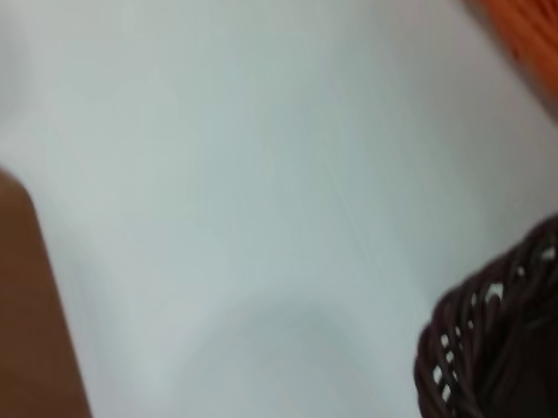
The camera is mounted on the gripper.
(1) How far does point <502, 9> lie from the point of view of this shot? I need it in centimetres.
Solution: 32.8 cm
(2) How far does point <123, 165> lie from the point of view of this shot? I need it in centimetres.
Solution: 40.6 cm
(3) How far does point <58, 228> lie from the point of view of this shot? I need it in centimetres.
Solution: 39.8 cm
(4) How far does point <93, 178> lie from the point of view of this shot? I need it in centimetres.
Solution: 40.6 cm
